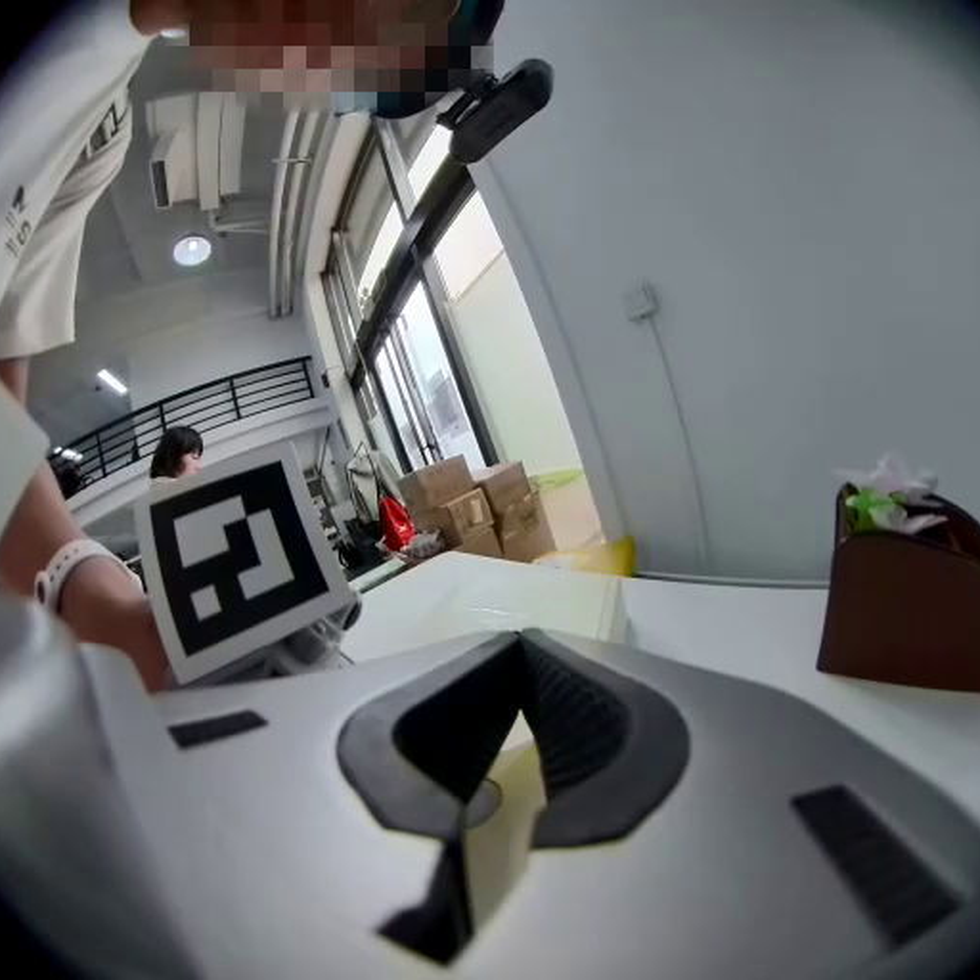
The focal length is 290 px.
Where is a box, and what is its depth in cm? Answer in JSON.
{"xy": [443, 481], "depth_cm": 118.6}
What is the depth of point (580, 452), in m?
0.987
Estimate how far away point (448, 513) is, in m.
1.111
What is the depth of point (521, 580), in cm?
50.4
